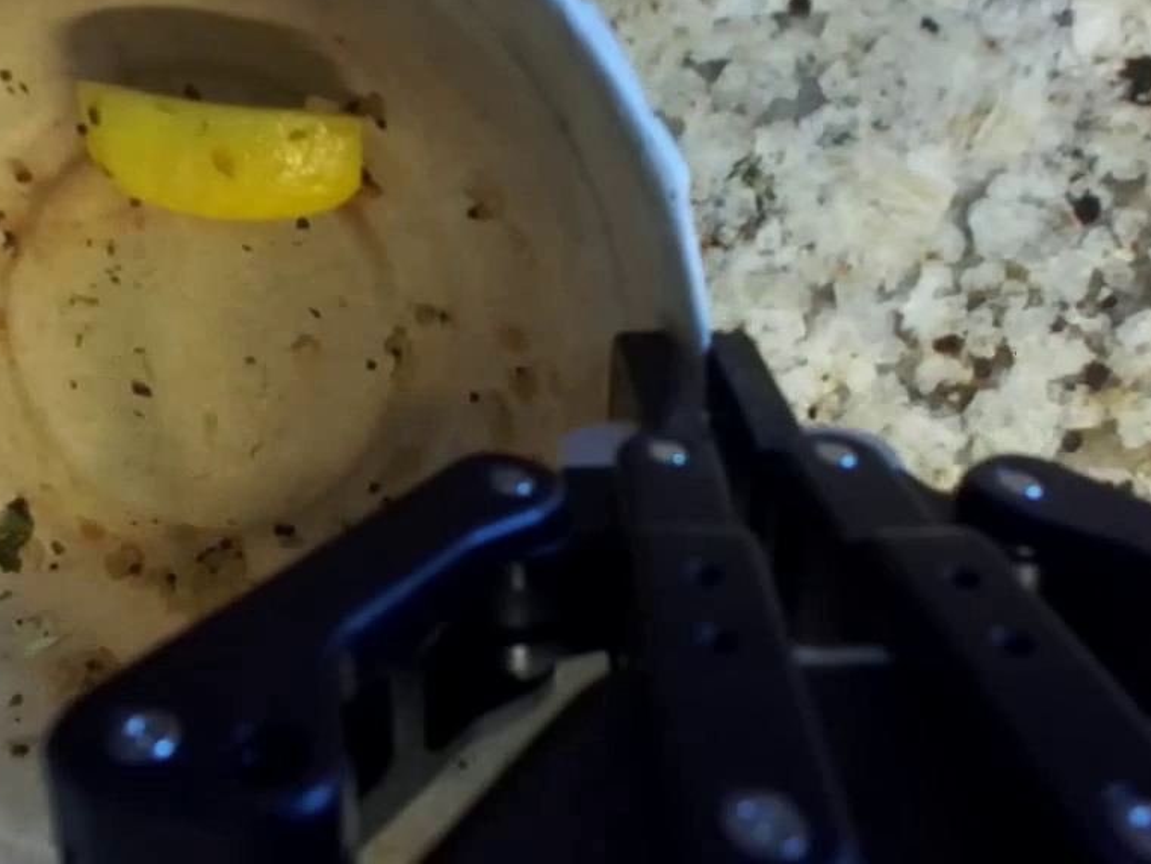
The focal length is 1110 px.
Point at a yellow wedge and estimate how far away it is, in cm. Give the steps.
Pixel: (224, 155)
Edges: (84, 142), (364, 176)
Size in the image = sqrt((364 - 84)^2 + (176 - 142)^2) = 282 px
True size: about 5.2 cm
Distance from the camera = focal length * true size / size in the image = 1110 * 5.2 / 282 = 20.5 cm
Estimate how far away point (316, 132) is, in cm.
20.2
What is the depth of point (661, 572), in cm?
9.8
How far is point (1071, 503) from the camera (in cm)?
11.6
